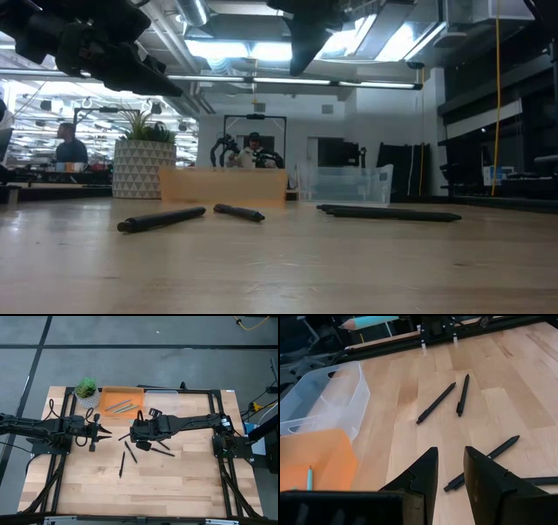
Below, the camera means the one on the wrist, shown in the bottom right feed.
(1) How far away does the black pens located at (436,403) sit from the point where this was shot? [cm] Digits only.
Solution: 38.8
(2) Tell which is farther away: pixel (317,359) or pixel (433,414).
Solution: pixel (317,359)
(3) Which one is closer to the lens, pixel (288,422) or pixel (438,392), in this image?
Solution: pixel (288,422)
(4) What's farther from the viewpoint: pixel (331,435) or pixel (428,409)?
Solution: pixel (428,409)
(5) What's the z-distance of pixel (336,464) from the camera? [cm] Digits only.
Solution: 28.2
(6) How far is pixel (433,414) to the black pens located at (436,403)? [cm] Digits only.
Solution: 2.8
